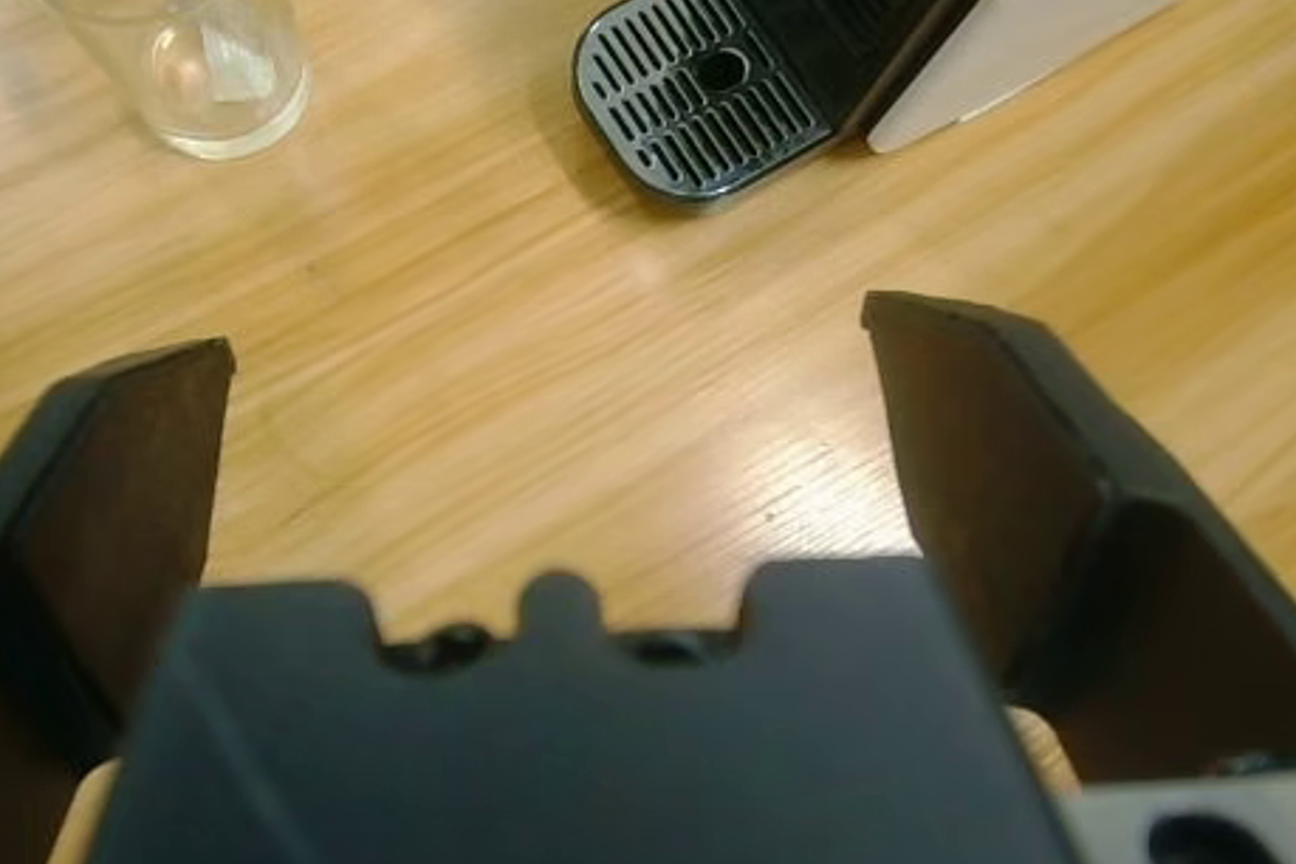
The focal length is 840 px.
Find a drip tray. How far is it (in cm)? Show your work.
Pixel: (690, 94)
Edge pixels: (624, 3), (753, 182)
Size in the image = sqrt((753 - 624)^2 + (182 - 3)^2) = 221 px
Actual size: about 8.1 cm
Depth = focal length * actual size / size in the image = 840 * 8.1 / 221 = 30.8 cm
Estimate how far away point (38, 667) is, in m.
0.079
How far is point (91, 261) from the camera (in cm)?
30.0
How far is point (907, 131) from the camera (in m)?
0.309
